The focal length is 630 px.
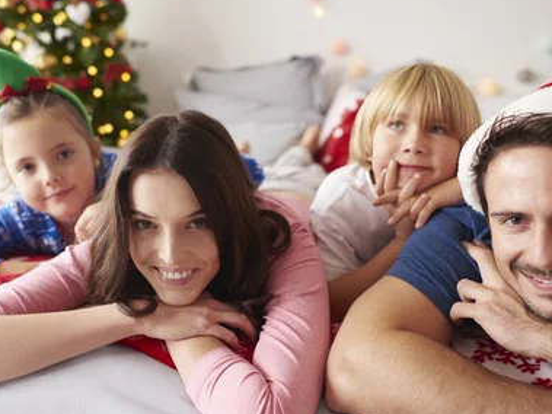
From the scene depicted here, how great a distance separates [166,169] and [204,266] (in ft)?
0.67

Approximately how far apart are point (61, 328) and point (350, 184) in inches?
34.7

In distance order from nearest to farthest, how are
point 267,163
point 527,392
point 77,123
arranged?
1. point 527,392
2. point 77,123
3. point 267,163

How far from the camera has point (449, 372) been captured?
1.06m

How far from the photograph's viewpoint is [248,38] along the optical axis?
3.77 metres

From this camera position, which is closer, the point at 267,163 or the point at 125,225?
the point at 125,225

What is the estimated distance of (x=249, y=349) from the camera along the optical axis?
122cm

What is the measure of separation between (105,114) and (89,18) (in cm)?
49

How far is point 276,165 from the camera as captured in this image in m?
2.97

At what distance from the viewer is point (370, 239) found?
169 cm

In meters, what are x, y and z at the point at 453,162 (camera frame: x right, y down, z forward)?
(0.45, -0.11, 1.64)

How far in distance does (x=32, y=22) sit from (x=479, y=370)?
2.87 metres

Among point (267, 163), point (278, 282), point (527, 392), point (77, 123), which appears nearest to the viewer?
point (527, 392)

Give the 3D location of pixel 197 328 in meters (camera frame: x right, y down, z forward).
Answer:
(-0.15, 0.23, 1.17)

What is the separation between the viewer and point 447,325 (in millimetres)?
1243

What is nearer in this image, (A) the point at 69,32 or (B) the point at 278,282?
(B) the point at 278,282

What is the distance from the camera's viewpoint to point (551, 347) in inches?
42.9

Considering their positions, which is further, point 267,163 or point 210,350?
point 267,163

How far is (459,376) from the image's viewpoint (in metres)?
1.06

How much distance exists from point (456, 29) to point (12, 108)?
100.0 inches

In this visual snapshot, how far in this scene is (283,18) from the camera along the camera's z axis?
3687 millimetres

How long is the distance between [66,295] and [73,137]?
0.62 meters

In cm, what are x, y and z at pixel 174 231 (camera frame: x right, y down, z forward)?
(-19, 5, 117)
